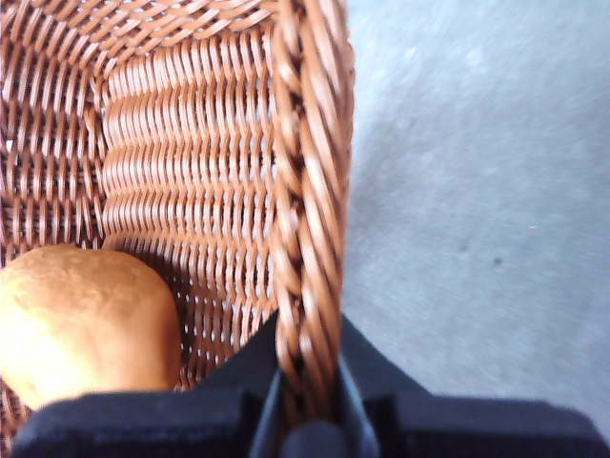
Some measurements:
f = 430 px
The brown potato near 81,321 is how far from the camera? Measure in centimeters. Estimated at 15.3 cm.
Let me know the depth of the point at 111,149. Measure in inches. It's about 8.8 in away.
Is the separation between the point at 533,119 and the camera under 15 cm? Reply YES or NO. NO
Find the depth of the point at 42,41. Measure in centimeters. About 20.5 cm from the camera.
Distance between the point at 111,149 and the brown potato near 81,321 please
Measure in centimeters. That's roughly 10.4 cm.
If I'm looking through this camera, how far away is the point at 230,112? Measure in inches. 7.2 in or so.
